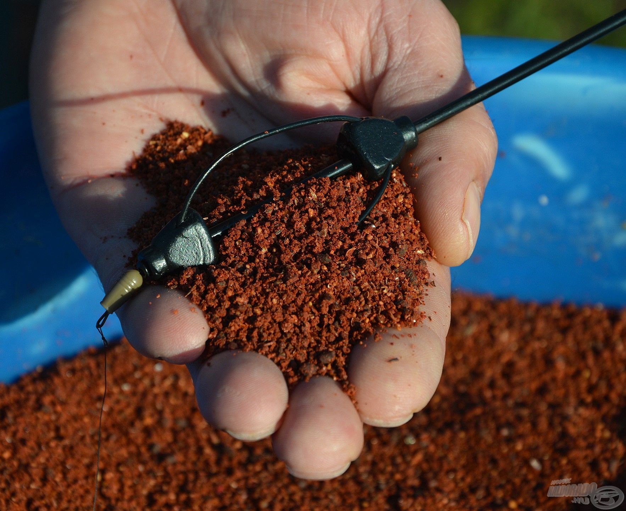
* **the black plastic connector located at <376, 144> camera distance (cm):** 17
